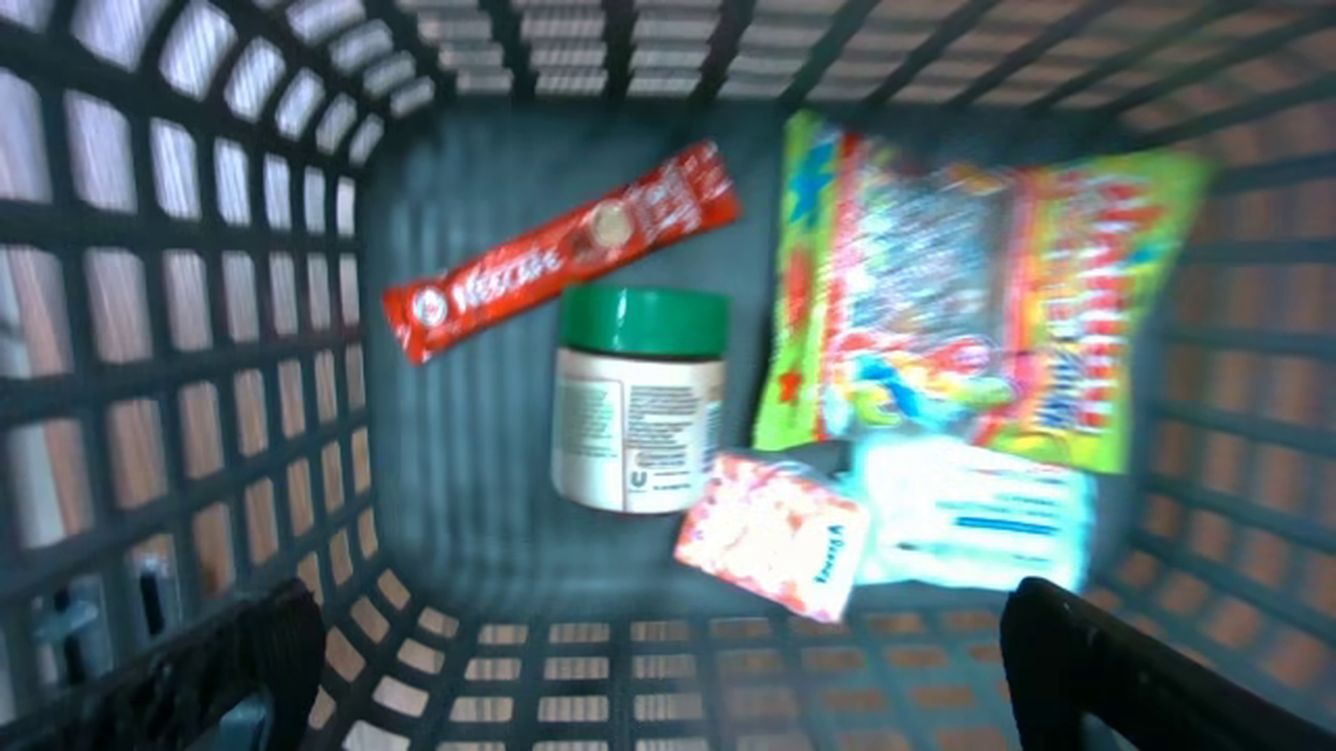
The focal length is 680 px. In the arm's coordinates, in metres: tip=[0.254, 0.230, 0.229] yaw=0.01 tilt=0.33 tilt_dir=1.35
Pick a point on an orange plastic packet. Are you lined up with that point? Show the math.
Orange plastic packet: pixel (679, 201)
Spot straight below the gripper: (634, 415)
Gap right in the image ≈ 0.020 m
Gap up in the image ≈ 0.082 m
Image right, in the arm's axes = (cos(yaw), sin(yaw)) = (cos(0.01), sin(0.01)) = (1.000, 0.010)
Image up, in the arm's axes = (-sin(yaw), cos(yaw)) = (-0.010, 1.000)
Move = gap right · image right + gap up · image up = 0.020 · (1.000, 0.010) + 0.082 · (-0.010, 1.000) = (0.019, 0.082) m
Goal = tip + move = (0.254, 0.230) + (0.019, 0.082) = (0.273, 0.312) m
Length of the move = √(0.019² + 0.082²) = 0.084 m
Lined up (within 0.02 m)? 0.084 ≥ 0.02, so no
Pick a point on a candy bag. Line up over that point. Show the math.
Candy bag: pixel (1107, 207)
Spot straight below the gripper: (634, 415)
Gap right in the image ≈ 0.208 m
Gap up in the image ≈ 0.084 m
Image right, in the arm's axes = (cos(yaw), sin(yaw)) = (cos(0.01), sin(0.01)) = (1.000, 0.010)
Image up, in the arm's axes = (-sin(yaw), cos(yaw)) = (-0.010, 1.000)
Move = gap right · image right + gap up · image up = 0.208 · (1.000, 0.010) + 0.084 · (-0.010, 1.000) = (0.207, 0.086) m
Goal = tip + move = (0.254, 0.230) + (0.207, 0.086) = (0.461, 0.316) m
Length of the move = √(0.207² + 0.086²) = 0.224 m
Already lined up (within 0.02 m)? 0.224 ≥ 0.02, so no
